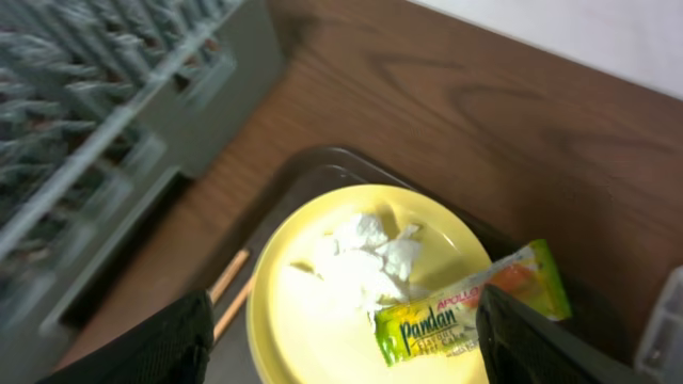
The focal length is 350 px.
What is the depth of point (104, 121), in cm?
33.4
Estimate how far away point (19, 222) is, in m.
0.205
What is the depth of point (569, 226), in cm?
29.4
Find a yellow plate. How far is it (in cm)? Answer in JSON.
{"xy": [312, 341], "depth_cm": 26.0}
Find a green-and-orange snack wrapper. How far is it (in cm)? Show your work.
Location: (425, 326)
Edges: (376, 339), (558, 276)
Span in the image = sqrt((558 - 376)**2 + (339 - 276)**2) = 193 px
True span ~ 13.2 cm
Depth = focal length * true span / span in the image = 350 * 13.2 / 193 = 23.9 cm
